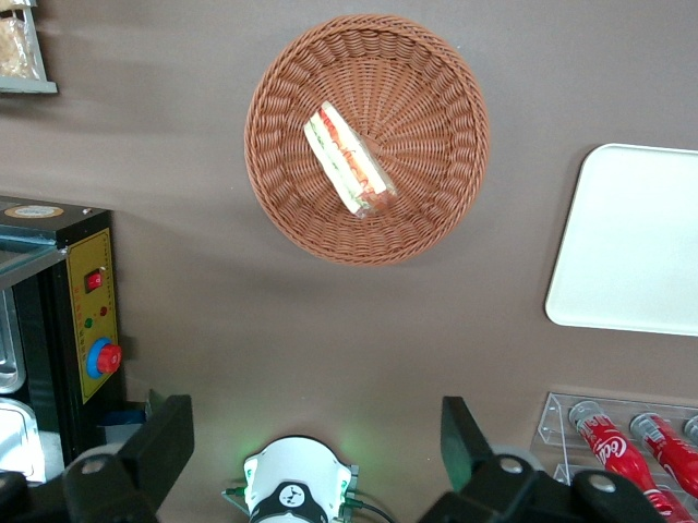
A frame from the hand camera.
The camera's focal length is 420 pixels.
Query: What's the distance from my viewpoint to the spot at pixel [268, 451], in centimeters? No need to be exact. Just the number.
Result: 71
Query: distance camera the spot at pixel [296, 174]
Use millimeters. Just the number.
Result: 562
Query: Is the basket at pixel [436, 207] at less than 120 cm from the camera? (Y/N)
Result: Y
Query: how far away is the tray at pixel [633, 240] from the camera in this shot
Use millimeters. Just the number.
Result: 596
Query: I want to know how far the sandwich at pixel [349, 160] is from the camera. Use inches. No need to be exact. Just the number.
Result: 19
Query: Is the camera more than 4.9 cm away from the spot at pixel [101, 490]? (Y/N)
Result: Y
